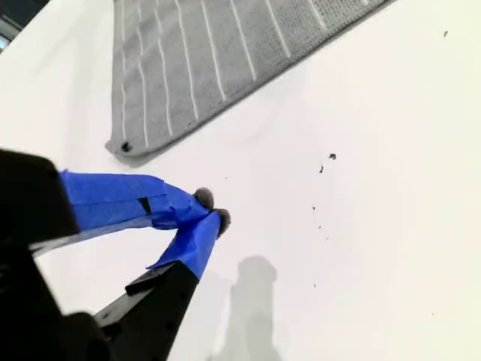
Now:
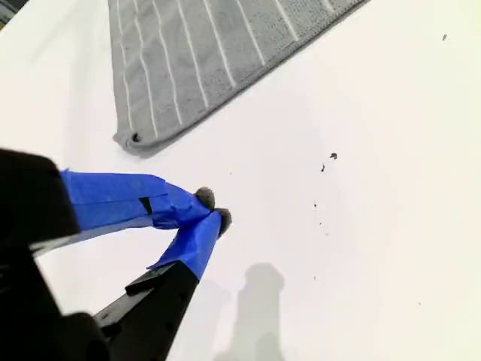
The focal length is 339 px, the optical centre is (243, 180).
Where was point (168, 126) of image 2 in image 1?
[158, 137]
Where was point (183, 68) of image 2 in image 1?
[177, 79]
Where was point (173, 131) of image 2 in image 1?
[162, 142]
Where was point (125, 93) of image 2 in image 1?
[121, 101]
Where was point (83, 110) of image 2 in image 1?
[80, 115]
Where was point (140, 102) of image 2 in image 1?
[135, 111]
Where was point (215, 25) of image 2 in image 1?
[211, 37]
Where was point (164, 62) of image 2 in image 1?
[160, 71]
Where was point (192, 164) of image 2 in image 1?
[178, 177]
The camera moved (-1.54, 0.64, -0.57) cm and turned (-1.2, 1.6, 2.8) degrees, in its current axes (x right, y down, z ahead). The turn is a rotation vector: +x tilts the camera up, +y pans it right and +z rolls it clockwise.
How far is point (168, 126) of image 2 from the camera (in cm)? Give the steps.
In image 1: (158, 137)
Lens distortion: small
Corrected for the turn = (158, 137) rotated by (1.2, -1.6, -2.8) degrees = (145, 134)
Disparity in x = 145 - 168 = -23 px
Pixels from centre = 145 - 243 = -98 px
Depth = (focal length * move right - pixels from centre * move ahead) / disparity = (339 * (-1.54) - (-98) * (-0.57)) / (-23) = (-522.06 - 55.86) / (-23) = -577.92 / (-23) = 25.1 cm
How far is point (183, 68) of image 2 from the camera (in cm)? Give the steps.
In image 1: (177, 79)
Lens distortion: small
Corrected for the turn = (177, 79) rotated by (1.2, -1.6, -2.8) degrees = (162, 74)
Disparity in x = 162 - 183 = -21 px
Pixels from centre = 162 - 243 = -81 px
Depth = (focal length * move right - pixels from centre * move ahead) / disparity = (339 * (-1.54) - (-81) * (-0.57)) / (-21) = (-522.06 - 46.17) / (-21) = -568.23 / (-21) = 27.1 cm
